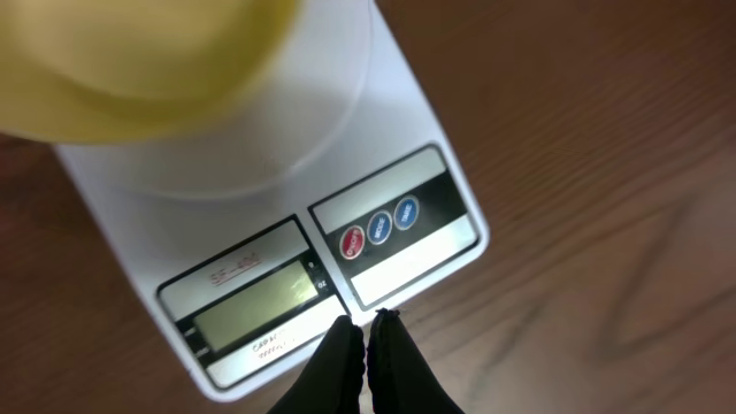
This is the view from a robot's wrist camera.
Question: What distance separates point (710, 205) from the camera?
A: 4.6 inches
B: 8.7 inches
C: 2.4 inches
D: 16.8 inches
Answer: B

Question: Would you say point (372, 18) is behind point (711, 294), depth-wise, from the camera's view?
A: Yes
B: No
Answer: B

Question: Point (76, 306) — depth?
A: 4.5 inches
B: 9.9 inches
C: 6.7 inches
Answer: C

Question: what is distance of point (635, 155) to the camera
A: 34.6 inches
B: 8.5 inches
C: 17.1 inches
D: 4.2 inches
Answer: B

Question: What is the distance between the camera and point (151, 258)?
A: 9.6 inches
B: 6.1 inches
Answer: B

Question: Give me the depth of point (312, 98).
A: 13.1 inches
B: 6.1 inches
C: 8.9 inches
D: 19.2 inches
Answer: B

